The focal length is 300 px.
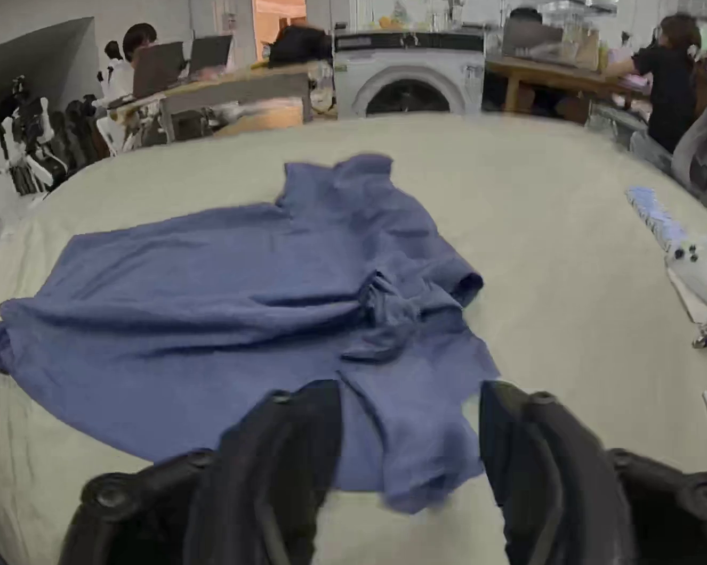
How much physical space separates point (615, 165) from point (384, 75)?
878mm

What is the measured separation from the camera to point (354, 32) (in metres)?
0.867

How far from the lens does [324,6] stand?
3.947m

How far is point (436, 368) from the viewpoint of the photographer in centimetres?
20.3

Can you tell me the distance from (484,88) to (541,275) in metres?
1.084

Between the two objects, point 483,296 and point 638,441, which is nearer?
point 638,441

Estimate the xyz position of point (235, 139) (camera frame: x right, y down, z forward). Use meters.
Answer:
(-0.346, -0.387, 0.759)

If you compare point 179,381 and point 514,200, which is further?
point 514,200

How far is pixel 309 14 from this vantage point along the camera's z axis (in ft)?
13.404

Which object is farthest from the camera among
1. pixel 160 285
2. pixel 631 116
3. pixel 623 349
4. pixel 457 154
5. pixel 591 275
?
pixel 631 116

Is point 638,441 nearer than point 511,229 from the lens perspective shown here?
Yes

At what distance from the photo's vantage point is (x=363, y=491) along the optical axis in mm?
155

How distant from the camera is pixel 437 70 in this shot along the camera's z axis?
90.6 centimetres

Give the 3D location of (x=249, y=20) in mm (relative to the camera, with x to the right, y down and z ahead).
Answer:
(-2276, -4812, 4133)

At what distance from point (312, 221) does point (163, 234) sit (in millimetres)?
225

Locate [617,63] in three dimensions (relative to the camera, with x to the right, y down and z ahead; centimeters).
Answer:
(93.5, -80.3, 60.1)

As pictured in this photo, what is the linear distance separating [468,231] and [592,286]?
0.148 m

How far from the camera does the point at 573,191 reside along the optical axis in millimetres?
364

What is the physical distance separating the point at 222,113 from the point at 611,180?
6.822 feet

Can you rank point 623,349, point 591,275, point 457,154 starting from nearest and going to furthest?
1. point 623,349
2. point 591,275
3. point 457,154

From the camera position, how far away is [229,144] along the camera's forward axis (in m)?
0.724

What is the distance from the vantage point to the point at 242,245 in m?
0.333

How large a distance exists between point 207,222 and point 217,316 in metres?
0.190
